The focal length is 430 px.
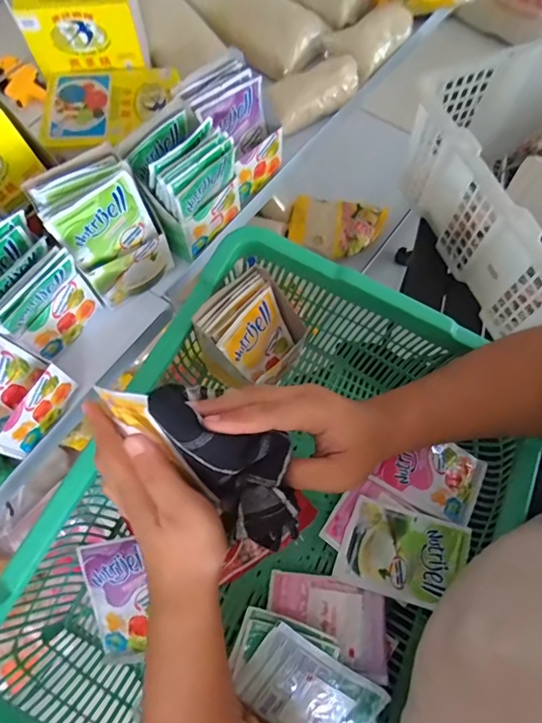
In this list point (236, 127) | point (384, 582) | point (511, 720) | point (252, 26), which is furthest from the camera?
point (252, 26)

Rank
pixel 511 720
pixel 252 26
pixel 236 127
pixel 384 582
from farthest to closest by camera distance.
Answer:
pixel 252 26 → pixel 236 127 → pixel 384 582 → pixel 511 720

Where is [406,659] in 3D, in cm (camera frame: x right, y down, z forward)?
(12.1, 26.8, 38.8)

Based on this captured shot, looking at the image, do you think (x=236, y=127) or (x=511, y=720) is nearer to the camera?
(x=511, y=720)

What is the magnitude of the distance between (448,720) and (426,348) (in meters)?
0.298

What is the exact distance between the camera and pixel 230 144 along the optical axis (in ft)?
1.293

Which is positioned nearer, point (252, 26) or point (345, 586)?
point (345, 586)

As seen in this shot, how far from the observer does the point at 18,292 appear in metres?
0.332

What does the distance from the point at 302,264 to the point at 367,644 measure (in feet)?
1.126

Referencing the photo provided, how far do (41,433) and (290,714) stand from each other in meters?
0.318

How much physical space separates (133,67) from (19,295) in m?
0.311

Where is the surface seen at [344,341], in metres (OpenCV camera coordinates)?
(0.084, -0.023, 0.497)

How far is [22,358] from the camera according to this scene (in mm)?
365

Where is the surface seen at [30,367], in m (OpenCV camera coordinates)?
(-0.206, 0.005, 0.370)

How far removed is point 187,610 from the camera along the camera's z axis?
264 millimetres

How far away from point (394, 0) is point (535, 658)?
0.742 meters

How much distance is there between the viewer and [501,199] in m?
0.464

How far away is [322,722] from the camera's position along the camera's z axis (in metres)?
0.357

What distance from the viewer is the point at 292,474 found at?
0.287m

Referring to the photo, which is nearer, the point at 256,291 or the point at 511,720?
the point at 511,720

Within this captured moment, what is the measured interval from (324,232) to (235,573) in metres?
0.743

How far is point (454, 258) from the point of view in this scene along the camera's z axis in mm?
593

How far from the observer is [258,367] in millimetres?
445
